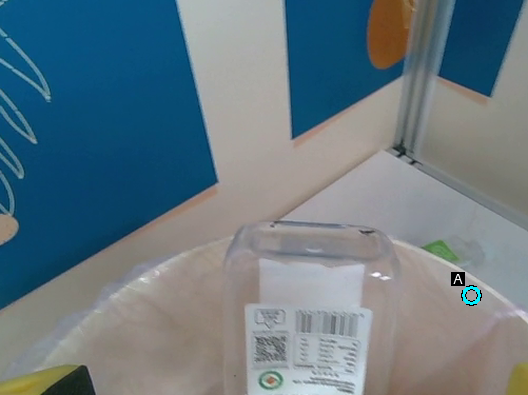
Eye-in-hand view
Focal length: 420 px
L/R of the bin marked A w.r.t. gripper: Right.
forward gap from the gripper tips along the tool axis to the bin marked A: 109 mm.
